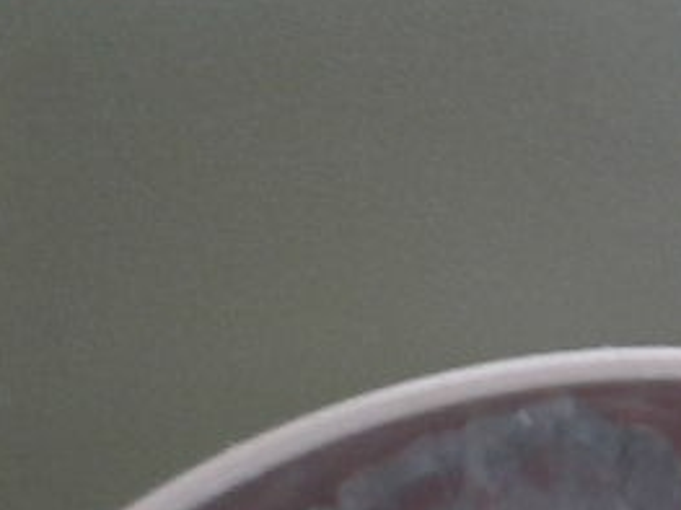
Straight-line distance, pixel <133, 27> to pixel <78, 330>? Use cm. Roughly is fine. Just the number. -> 6
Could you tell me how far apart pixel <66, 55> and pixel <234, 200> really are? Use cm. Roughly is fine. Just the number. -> 4
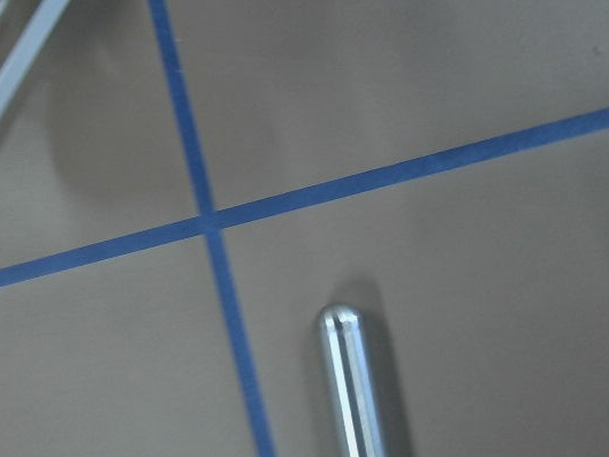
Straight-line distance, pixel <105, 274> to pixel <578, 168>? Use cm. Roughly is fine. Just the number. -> 25
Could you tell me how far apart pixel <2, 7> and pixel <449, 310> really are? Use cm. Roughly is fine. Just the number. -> 30
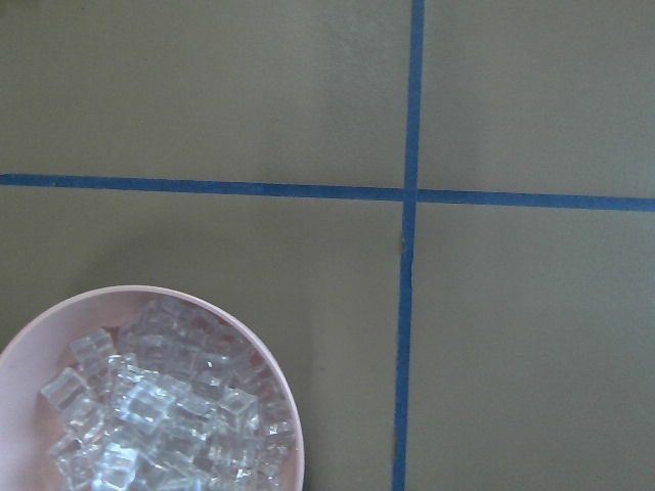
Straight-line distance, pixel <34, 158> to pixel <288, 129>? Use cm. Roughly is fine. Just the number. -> 21
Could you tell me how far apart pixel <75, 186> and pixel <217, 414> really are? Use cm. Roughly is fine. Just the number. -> 22
